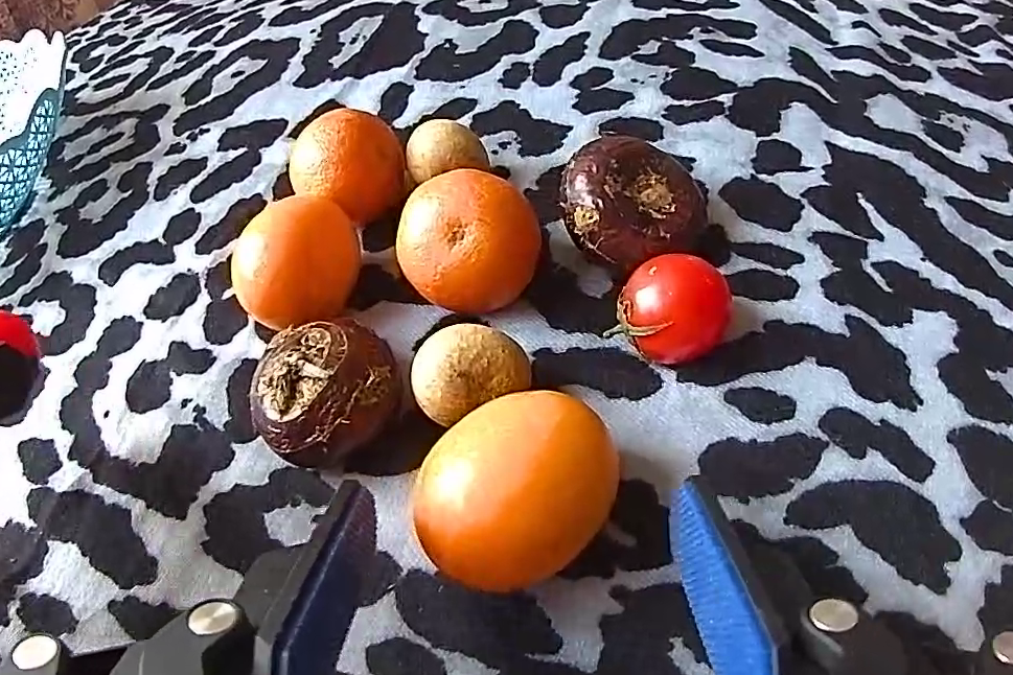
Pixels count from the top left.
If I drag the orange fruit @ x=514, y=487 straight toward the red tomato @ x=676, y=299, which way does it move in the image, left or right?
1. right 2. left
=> 1
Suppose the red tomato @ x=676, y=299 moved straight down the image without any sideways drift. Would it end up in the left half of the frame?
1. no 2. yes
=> 1
